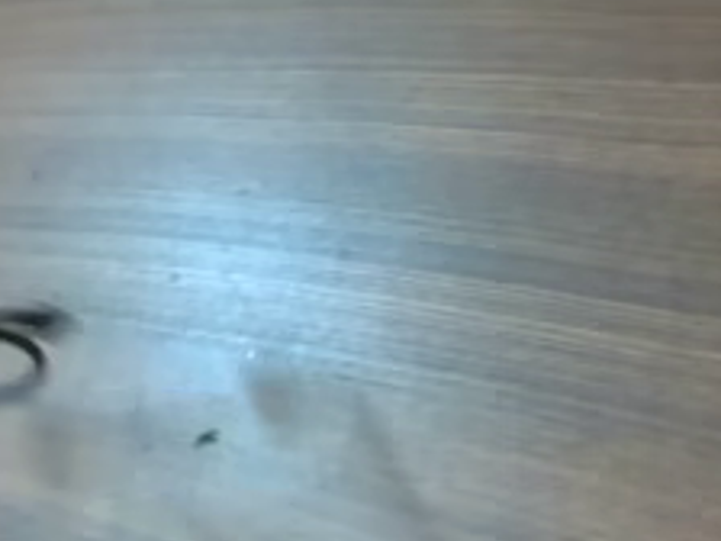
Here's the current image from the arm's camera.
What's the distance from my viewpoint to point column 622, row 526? 39.6 centimeters.
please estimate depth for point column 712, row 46 42.2 centimeters.
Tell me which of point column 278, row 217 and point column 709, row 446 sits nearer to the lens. Point column 709, row 446.
